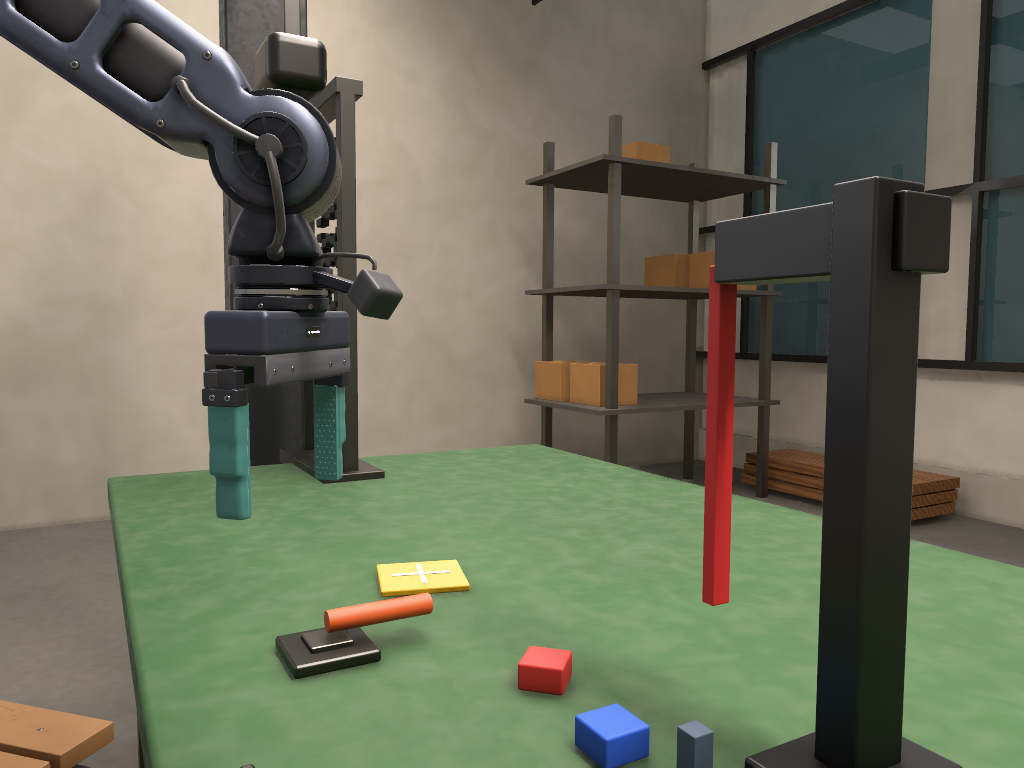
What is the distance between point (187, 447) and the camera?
16.891 feet

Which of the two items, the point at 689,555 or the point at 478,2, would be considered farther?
the point at 478,2

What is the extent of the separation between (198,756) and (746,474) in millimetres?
5718

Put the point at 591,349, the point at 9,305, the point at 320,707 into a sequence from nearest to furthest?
the point at 320,707 → the point at 9,305 → the point at 591,349

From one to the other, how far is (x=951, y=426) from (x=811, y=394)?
1176mm

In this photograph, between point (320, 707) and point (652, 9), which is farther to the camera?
point (652, 9)

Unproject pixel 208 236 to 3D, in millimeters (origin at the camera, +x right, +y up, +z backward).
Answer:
(-2037, 990, -5129)

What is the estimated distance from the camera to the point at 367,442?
226.85 inches

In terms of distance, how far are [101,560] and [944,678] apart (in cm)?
423.7

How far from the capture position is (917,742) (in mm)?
716

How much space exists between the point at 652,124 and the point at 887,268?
675.6 centimetres

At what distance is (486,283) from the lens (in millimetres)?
6166

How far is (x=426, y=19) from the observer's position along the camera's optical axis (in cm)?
577.9

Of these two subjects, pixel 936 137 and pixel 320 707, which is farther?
pixel 936 137

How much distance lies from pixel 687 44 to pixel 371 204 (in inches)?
136.70

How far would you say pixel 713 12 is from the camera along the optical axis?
7.019 m

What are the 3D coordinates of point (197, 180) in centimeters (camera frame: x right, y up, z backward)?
(-208.9, 135.1, -507.5)

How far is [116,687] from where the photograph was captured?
263.5cm

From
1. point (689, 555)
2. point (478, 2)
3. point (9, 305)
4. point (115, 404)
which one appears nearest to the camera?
point (689, 555)

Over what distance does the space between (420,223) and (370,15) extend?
1520 millimetres

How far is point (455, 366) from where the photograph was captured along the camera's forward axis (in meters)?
6.078

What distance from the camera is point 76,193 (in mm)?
4743

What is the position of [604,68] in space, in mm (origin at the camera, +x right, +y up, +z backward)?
(798, 2720, -6589)
